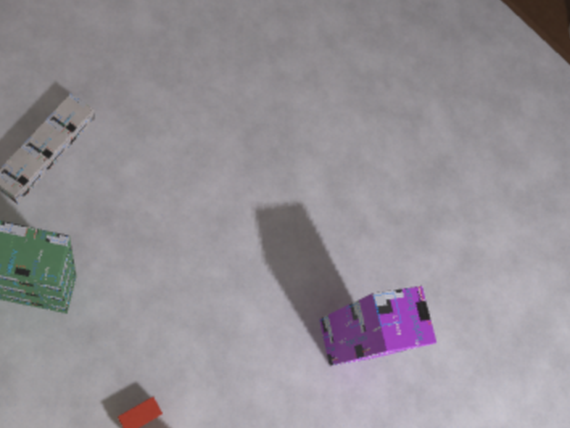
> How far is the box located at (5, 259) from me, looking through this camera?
66.9 centimetres.
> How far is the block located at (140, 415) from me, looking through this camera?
81.5 centimetres.
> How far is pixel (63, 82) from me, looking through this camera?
98.9 centimetres.
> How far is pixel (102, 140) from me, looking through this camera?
97.4 centimetres.
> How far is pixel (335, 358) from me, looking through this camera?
93.0 centimetres.
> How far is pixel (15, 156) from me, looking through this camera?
88.5 centimetres.
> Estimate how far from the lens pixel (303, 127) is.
109.0 centimetres.
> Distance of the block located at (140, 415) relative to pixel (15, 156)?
43.6 centimetres.
